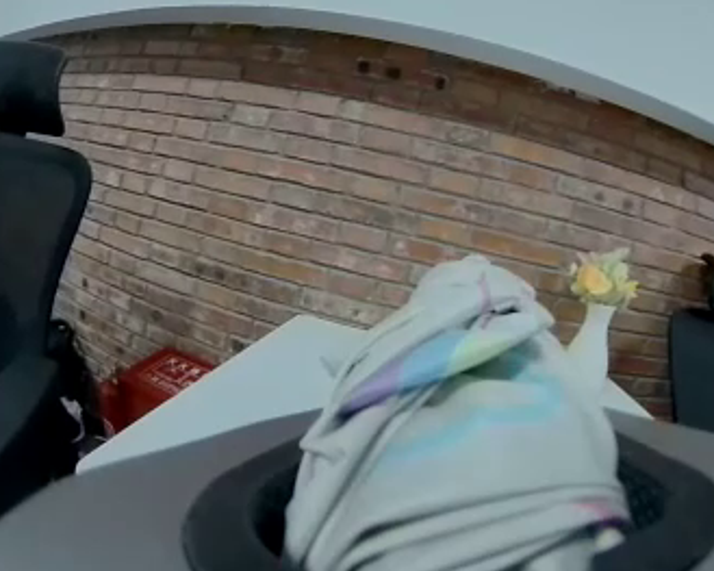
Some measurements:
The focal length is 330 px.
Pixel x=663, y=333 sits 63.8 cm from the camera.
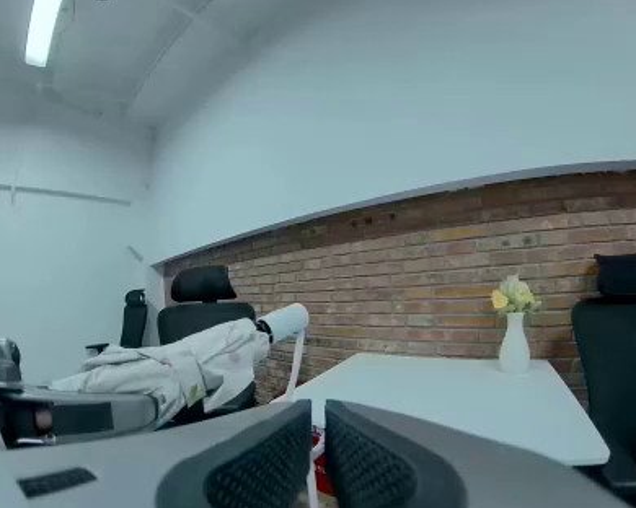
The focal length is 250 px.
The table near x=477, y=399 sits 53.0 cm from the camera.
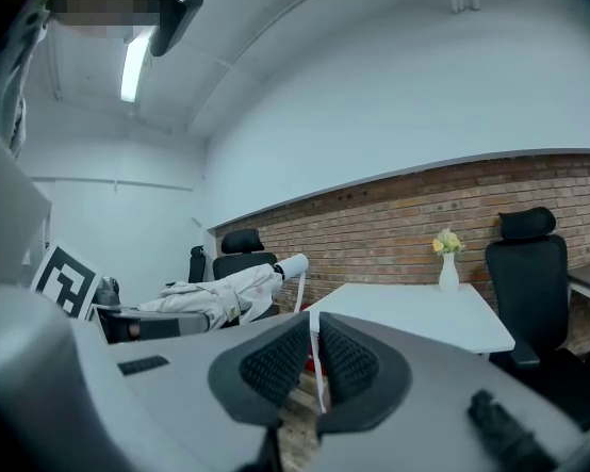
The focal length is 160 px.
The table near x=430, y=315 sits 46.0 cm from the camera.
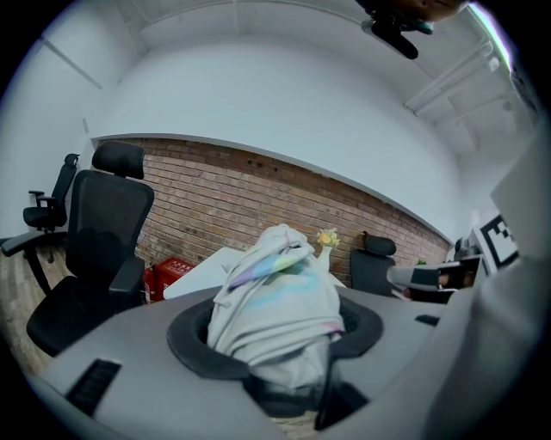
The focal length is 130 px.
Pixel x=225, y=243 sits 87.9 cm from the camera.
